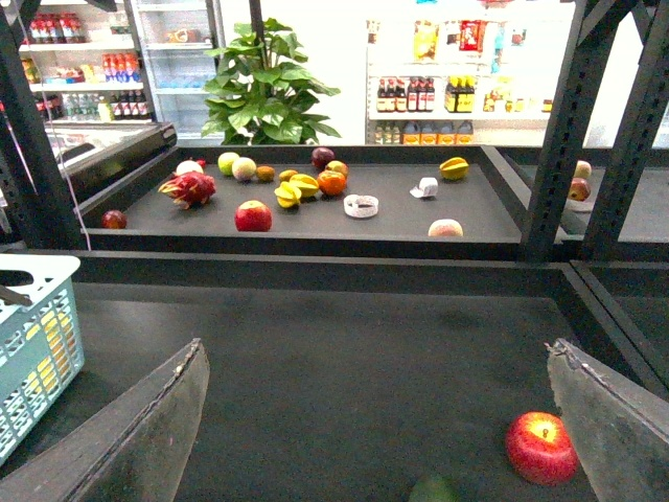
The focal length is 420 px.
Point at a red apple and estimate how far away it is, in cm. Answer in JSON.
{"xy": [252, 214], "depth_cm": 105.5}
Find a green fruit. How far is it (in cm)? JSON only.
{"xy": [437, 485], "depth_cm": 47.4}
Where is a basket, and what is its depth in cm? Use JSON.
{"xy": [40, 337], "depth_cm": 56.2}
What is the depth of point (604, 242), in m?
0.839
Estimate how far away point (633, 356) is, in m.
0.608
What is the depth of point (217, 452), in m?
0.561
